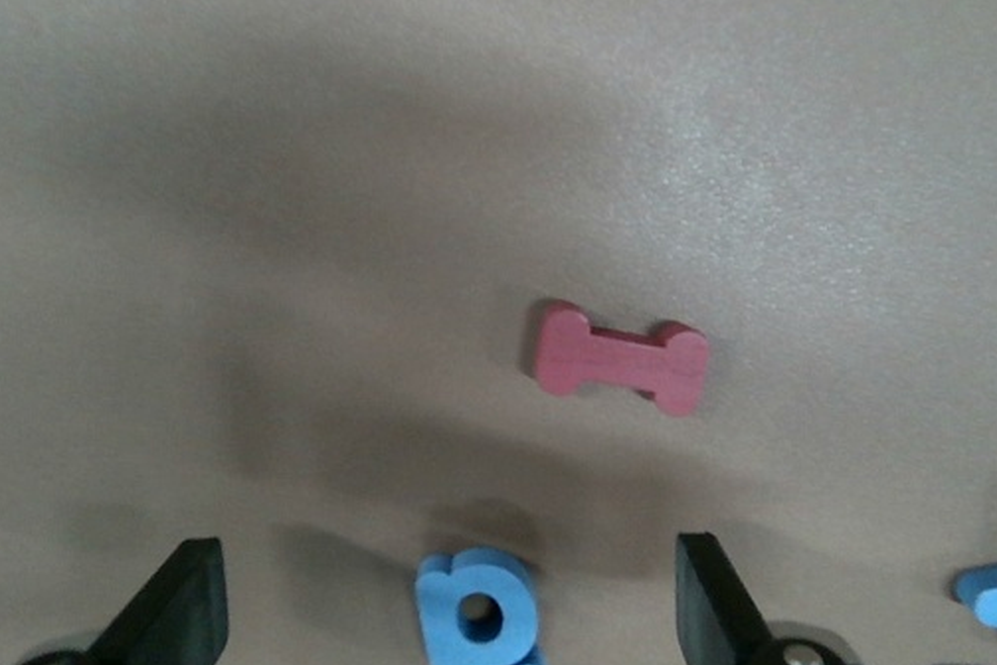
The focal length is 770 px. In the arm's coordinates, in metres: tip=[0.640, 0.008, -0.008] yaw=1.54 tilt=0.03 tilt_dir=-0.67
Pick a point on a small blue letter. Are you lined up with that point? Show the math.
Small blue letter: at (487, 660)
Going straight down, the gripper lands at: (452, 547)
Error right in the image ≈ 0.008 m
Error up in the image ≈ -0.021 m
Image right, in the arm's axes = (cos(yaw), sin(yaw)) = (cos(1.54), sin(1.54)) = (0.031, 1.000)
Image up, in the arm's axes = (-sin(yaw), cos(yaw)) = (-1.000, 0.031)
Move = error right × image right + error up × image up = 0.008 × (0.031, 1.000) + (-0.021) × (-1.000, 0.031) = (0.021, 0.007) m
Goal = tip + move = (0.640, 0.008) + (0.021, 0.007) = (0.661, 0.015) m
Distance to move = √(0.021² + 0.007²) = 0.022 m
Lined up (within 0.02 m)? 0.022 ≥ 0.02, so no
